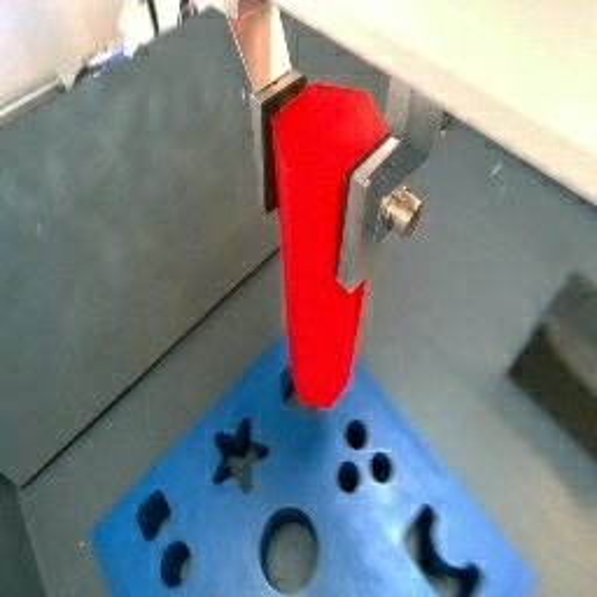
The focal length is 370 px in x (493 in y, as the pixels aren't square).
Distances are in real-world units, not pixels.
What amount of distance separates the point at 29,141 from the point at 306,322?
298 millimetres

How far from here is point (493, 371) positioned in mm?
361

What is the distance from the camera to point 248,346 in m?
0.39

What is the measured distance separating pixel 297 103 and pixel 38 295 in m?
0.30

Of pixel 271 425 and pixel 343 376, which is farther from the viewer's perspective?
pixel 271 425

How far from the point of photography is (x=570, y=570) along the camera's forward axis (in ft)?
0.94

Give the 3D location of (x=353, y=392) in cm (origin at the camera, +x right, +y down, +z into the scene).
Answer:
(5.2, 5.8, 30.8)

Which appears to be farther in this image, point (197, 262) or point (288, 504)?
point (197, 262)

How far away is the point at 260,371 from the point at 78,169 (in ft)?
0.72

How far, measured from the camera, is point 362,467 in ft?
0.92

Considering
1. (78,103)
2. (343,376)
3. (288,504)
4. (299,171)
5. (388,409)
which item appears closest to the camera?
(299,171)

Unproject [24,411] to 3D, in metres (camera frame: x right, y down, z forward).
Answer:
(-0.243, 0.075, 0.329)

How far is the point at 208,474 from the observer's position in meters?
0.29

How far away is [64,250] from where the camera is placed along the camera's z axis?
0.34m

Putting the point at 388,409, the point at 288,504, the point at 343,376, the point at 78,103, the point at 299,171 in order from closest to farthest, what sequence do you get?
the point at 299,171, the point at 343,376, the point at 288,504, the point at 388,409, the point at 78,103

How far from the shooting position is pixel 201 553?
0.26 metres

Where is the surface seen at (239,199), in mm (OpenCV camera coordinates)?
(-59, -86, 410)

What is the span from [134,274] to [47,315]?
0.262 feet

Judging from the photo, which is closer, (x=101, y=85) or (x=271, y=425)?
(x=271, y=425)

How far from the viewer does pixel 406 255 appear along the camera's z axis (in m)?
0.43

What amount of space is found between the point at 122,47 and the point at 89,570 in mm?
509

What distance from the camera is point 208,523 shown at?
27.0cm

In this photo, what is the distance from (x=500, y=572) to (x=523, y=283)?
250 millimetres
